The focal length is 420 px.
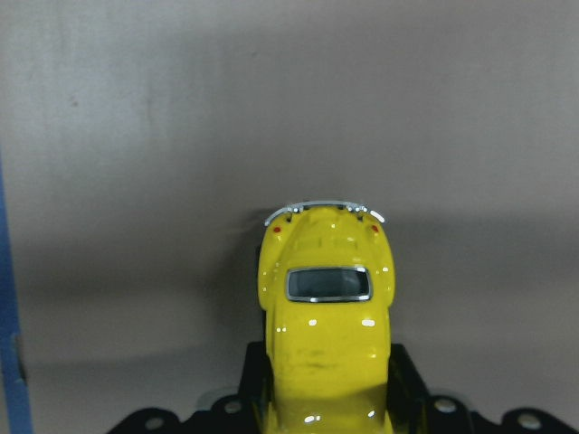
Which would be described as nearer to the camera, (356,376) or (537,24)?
(356,376)

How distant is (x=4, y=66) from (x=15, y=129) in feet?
0.078

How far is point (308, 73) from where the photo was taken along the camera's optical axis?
16.2 centimetres

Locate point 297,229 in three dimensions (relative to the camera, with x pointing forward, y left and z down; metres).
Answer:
(0.150, -0.001, 0.005)

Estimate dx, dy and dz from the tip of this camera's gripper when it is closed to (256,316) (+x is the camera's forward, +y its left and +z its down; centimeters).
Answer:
(2.2, 2.8, -1.5)

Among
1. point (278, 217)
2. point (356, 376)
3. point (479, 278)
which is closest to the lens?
point (356, 376)

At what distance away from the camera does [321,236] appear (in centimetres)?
14.6

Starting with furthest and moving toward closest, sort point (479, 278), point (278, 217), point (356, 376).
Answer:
1. point (479, 278)
2. point (278, 217)
3. point (356, 376)

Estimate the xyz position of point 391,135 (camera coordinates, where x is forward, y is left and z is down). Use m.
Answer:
(0.167, -0.039, -0.032)

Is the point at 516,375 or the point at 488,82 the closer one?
the point at 488,82

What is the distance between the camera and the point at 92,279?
0.175 metres

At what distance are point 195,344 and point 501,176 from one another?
0.147 m

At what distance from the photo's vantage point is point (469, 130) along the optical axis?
16.8 cm

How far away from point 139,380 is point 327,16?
17.0cm

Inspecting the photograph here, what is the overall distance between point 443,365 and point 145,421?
13.4 centimetres

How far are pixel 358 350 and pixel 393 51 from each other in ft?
0.367

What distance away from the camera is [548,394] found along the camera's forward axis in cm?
18.9

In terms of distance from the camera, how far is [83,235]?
6.77 inches

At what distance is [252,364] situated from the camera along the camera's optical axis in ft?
0.456

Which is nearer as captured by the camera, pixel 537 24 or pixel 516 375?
pixel 537 24

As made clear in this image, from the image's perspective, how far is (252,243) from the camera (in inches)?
6.96

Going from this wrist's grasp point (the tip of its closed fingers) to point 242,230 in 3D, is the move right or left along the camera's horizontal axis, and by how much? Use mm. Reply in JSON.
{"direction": "left", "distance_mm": 33}

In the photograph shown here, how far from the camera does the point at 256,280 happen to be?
0.589 feet

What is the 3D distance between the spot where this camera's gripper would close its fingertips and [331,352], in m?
0.029

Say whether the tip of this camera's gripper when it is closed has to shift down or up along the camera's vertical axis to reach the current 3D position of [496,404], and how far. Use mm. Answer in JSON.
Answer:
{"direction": "down", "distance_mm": 27}

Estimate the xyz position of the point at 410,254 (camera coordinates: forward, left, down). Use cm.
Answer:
(17.8, -5.0, 1.6)

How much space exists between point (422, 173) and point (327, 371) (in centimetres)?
8.7
